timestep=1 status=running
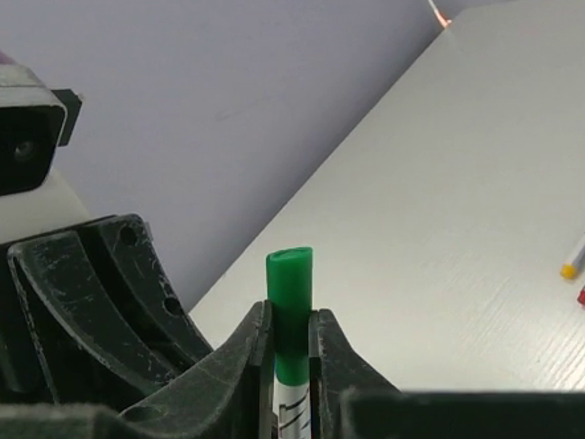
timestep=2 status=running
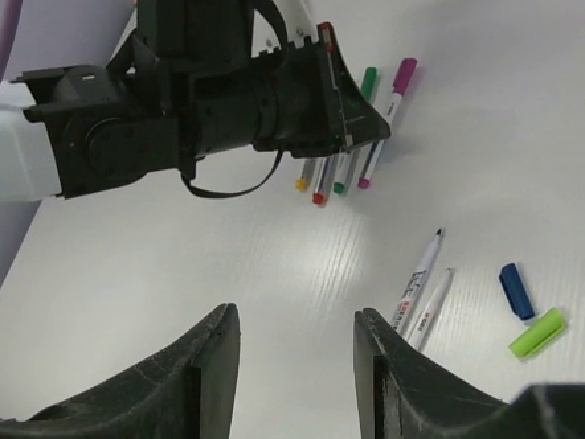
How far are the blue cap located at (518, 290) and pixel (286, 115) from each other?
21.0 centimeters.
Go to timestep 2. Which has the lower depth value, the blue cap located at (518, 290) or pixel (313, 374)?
The blue cap located at (518, 290).
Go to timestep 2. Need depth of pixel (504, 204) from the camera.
40.5 centimeters.
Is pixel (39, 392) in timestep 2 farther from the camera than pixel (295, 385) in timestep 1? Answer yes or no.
Yes.
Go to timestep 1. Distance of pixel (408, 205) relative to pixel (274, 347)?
46.8 centimeters.
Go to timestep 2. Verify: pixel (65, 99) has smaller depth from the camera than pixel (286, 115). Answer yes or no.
Yes.
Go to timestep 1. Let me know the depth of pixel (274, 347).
13.6 centimeters.
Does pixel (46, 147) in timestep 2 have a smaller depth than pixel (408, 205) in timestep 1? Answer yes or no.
Yes.
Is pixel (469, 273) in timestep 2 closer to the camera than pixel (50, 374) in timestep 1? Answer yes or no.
No.
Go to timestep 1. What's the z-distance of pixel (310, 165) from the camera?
84.5 centimeters.
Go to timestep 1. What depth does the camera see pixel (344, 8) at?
81.4 centimeters.
